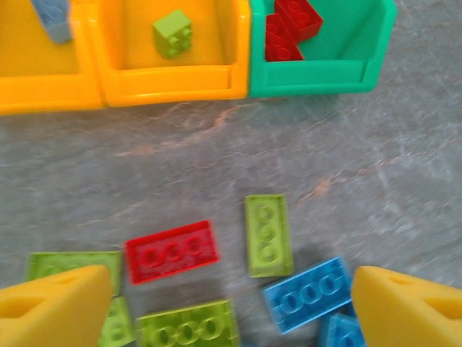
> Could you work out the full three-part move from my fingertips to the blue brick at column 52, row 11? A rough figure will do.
Left 169mm, then up 95mm, then forward 232mm.
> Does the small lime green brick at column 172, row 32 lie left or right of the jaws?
Left.
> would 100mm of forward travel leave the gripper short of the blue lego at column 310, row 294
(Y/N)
N.
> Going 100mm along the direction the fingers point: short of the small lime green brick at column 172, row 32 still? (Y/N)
Y.
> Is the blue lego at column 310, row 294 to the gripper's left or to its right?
Right.
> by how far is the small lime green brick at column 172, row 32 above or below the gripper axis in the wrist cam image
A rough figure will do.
Up 76mm.
